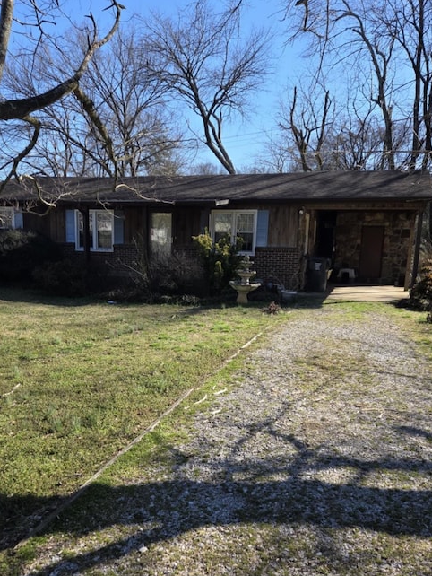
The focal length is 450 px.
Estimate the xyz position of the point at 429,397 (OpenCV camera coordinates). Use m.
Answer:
(2.51, 1.29, 5.25)

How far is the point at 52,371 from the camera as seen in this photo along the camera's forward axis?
581 cm

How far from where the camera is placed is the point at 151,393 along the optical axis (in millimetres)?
5058

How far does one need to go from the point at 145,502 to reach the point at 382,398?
10.7 feet

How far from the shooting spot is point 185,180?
1778 centimetres

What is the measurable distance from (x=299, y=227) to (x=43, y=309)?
8105 mm

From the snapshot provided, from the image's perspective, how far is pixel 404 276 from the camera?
54.1 feet

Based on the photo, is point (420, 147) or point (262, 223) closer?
point (262, 223)

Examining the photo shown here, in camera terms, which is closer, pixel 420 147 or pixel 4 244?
pixel 4 244

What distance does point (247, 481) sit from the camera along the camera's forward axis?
10.7ft

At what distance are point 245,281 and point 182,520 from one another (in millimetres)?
9965

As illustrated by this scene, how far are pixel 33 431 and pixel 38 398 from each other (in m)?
0.86

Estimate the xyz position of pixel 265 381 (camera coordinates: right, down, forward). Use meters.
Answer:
(0.64, 1.21, 5.66)

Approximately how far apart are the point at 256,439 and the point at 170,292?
372 inches

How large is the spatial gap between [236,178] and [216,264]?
19.6 ft

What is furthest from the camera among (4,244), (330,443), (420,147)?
(420,147)

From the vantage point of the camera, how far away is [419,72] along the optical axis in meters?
27.1

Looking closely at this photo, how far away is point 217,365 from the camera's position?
6357 millimetres

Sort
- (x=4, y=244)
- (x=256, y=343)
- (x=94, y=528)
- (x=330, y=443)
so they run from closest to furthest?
1. (x=94, y=528)
2. (x=330, y=443)
3. (x=256, y=343)
4. (x=4, y=244)

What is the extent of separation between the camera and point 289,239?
571 inches

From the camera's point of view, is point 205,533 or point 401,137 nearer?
point 205,533

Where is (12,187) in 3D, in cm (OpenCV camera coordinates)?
(-808, -395, 1780)

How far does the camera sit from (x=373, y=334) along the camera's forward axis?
28.3ft
